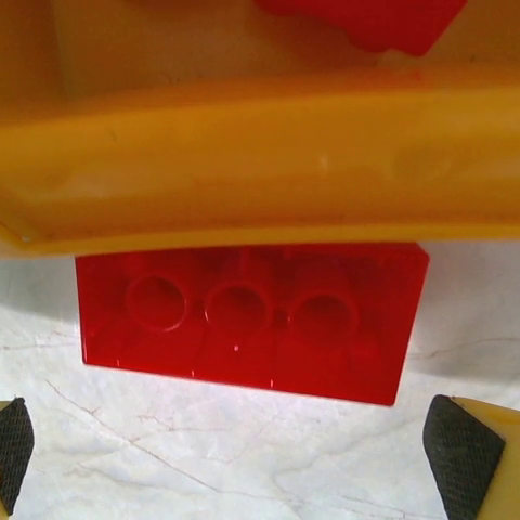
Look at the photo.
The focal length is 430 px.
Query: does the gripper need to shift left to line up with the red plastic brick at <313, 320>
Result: No
